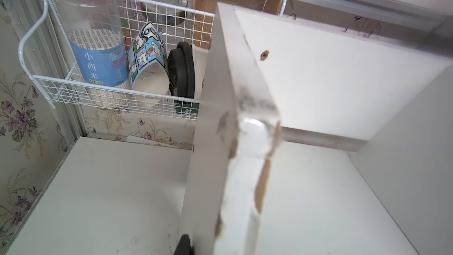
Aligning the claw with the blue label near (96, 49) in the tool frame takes 0.13 metres left and 0.08 metres up.
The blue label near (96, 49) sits 0.22 metres from the gripper's fingertips.
